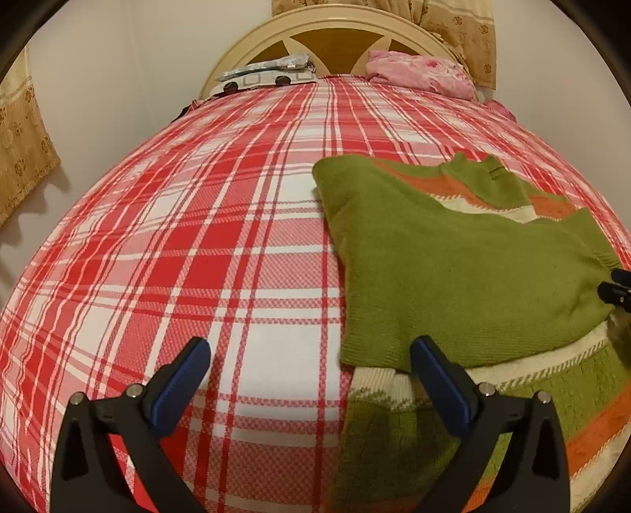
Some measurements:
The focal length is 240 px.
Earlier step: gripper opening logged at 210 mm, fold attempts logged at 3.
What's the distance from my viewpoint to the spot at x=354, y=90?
About 66.4 centimeters.

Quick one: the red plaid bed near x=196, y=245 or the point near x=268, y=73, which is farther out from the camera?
The point near x=268, y=73.

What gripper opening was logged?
210 mm

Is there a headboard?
Yes, a rounded one.

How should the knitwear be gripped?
Pinch a folded edge gently and lift slowly so the knit doesn't snag or stretch.

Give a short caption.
A green knitted garment with orange and cream bands lies on a red and white plaid bed.

